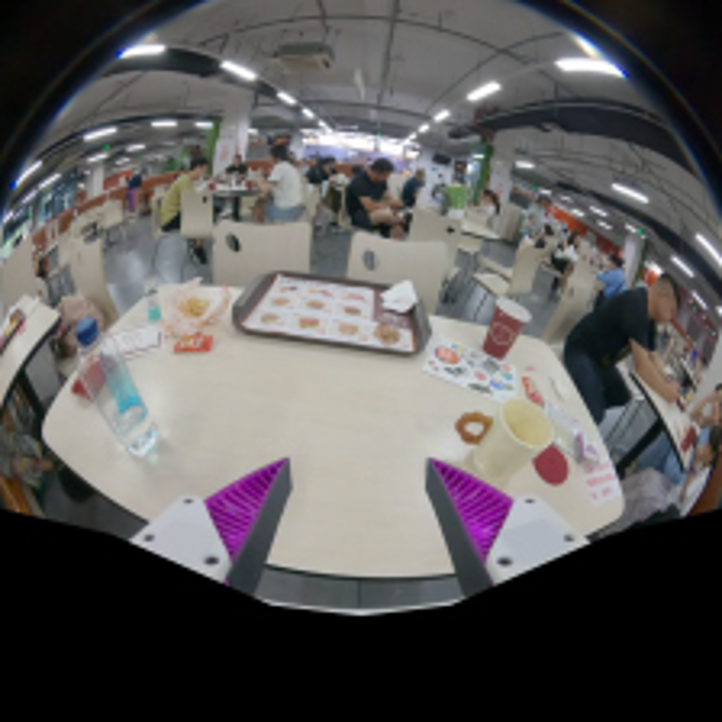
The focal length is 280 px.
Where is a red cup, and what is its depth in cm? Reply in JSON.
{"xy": [504, 330], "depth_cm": 56.2}
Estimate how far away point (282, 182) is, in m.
2.15
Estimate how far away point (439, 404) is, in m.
0.47
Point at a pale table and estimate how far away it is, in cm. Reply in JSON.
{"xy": [323, 420], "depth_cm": 40.6}
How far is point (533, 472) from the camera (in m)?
0.38
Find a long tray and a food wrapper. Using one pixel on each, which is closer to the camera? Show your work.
Long tray: at (330, 314), depth ≈ 61.9 cm
Food wrapper: at (195, 314), depth ≈ 49.3 cm
Depths: 49.3 < 61.9
Closer: food wrapper
